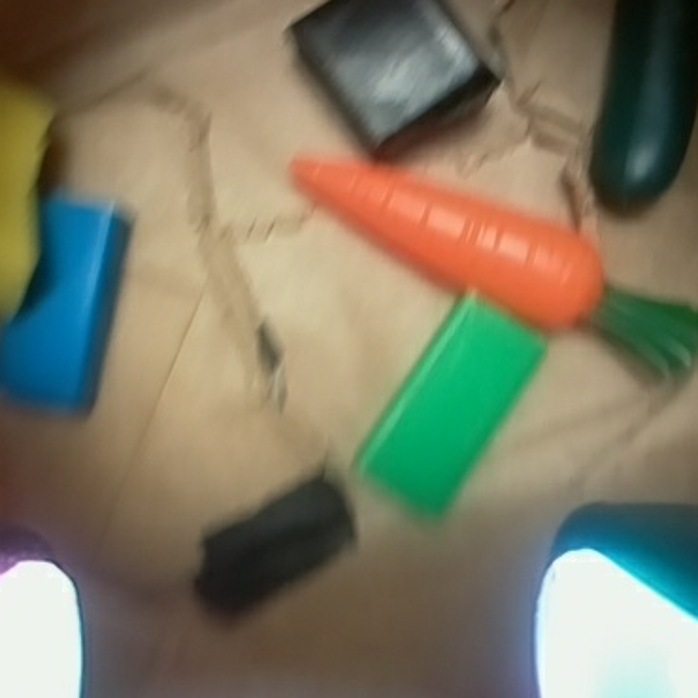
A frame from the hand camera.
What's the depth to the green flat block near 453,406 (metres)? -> 0.188 m
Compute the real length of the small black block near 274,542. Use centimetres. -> 5.8 cm
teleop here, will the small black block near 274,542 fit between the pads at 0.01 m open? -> no
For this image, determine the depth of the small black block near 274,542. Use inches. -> 7.8 in
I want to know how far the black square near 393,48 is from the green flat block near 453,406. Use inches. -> 4.3 in
